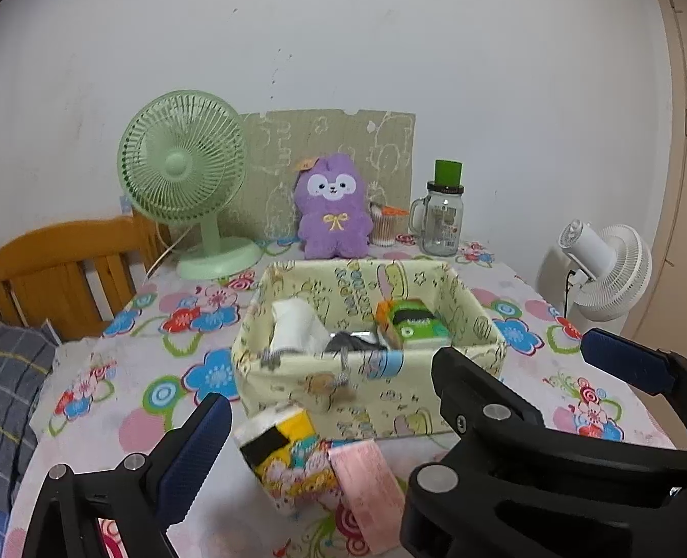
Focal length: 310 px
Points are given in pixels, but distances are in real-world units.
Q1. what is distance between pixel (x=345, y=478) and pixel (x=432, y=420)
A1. 8.4 centimeters

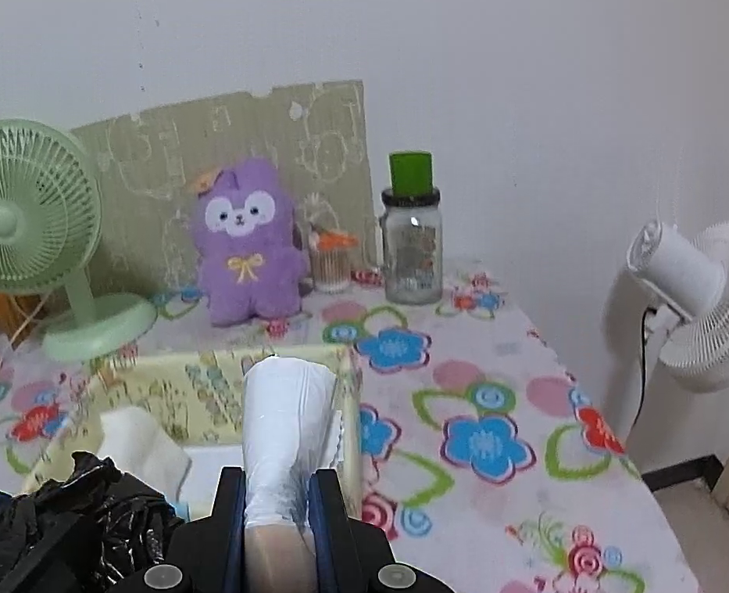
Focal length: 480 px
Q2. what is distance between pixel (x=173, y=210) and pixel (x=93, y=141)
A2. 16.4 centimeters

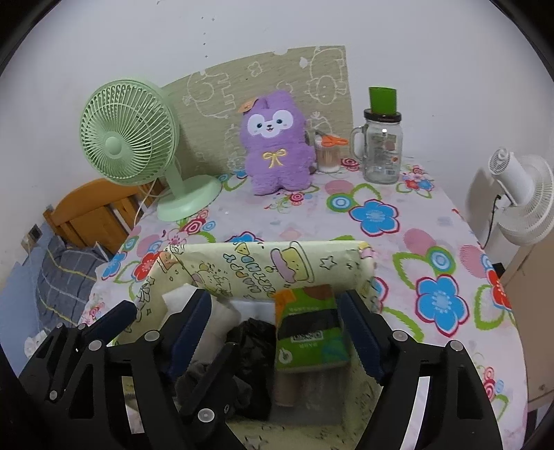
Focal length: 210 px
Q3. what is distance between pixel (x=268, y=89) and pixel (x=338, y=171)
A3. 24.4 centimeters

